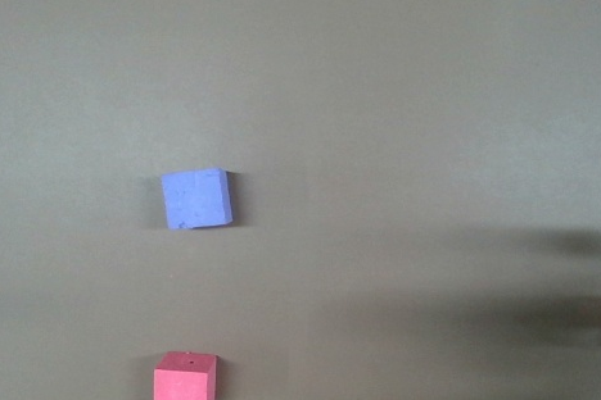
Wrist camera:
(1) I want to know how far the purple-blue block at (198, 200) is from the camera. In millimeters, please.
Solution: 523 mm
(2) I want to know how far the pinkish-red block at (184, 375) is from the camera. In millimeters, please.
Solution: 550 mm
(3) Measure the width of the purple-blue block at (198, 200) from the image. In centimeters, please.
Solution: 6.9 cm
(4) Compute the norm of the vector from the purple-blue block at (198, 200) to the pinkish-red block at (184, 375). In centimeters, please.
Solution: 19.3 cm
